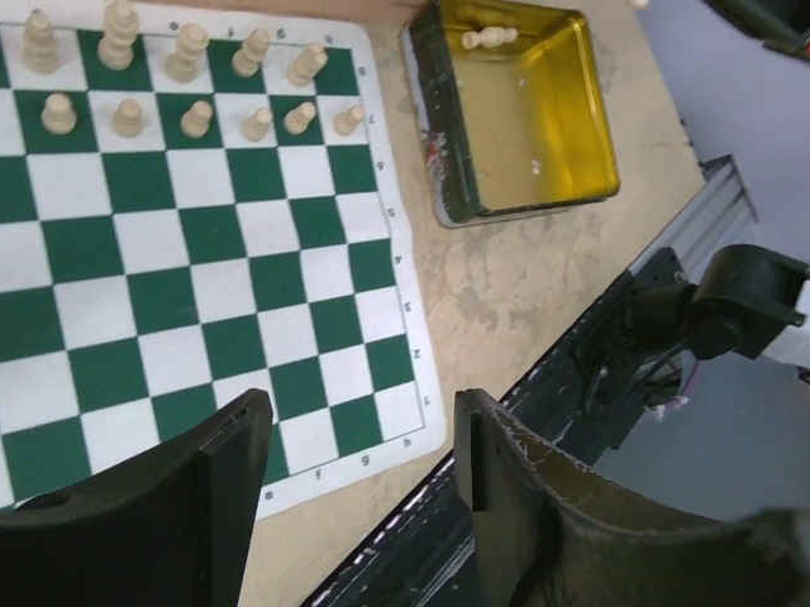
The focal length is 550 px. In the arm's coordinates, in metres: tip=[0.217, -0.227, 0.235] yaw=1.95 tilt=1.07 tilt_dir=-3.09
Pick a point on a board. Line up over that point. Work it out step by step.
Board: pixel (108, 278)
Spot straight below the gripper: (200, 395)
Offset right in the image ≈ -0.055 m
Offset up in the image ≈ 0.066 m
Image right, in the arm's axes = (cos(yaw), sin(yaw)) = (cos(1.95), sin(1.95)) = (-0.370, 0.929)
Image up, in the arm's axes = (-sin(yaw), cos(yaw)) = (-0.929, -0.370)
Move = offset right · image right + offset up · image up = -0.055 · (-0.370, 0.929) + 0.066 · (-0.929, -0.370) = (-0.041, -0.076) m
Goal = tip + move = (0.217, -0.227) + (-0.041, -0.076) = (0.176, -0.303) m
Distance to move = √((-0.041)² + (-0.076)²) = 0.086 m
Lined up before the move (within 0.02 m)? 0.086 ≥ 0.02, so no
